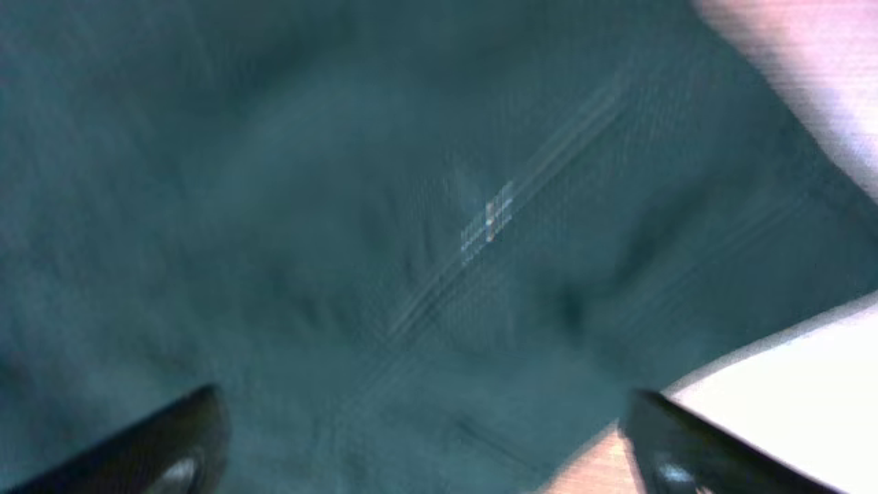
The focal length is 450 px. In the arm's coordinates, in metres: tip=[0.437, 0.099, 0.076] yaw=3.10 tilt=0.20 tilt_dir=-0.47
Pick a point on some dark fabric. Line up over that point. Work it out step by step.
Dark fabric: at (266, 150)
Where the gripper would land: (476, 261)
Offset right in the image ≈ -0.085 m
Offset up in the image ≈ 0.042 m
Image right, in the arm's axes = (cos(yaw), sin(yaw)) = (cos(3.10), sin(3.10)) = (-0.999, 0.042)
Image up, in the arm's axes = (-sin(yaw), cos(yaw)) = (-0.042, -0.999)
Move = offset right × image right + offset up × image up = -0.085 × (-0.999, 0.042) + 0.042 × (-0.042, -0.999) = (0.083, -0.046) m
Target = tip + move = (0.437, 0.099) + (0.083, -0.046) = (0.520, 0.053) m
Length of the move = √(0.083² + (-0.046)²) = 0.095 m
Lined up already (within 0.02 m)? 0.095 ≥ 0.02, so no
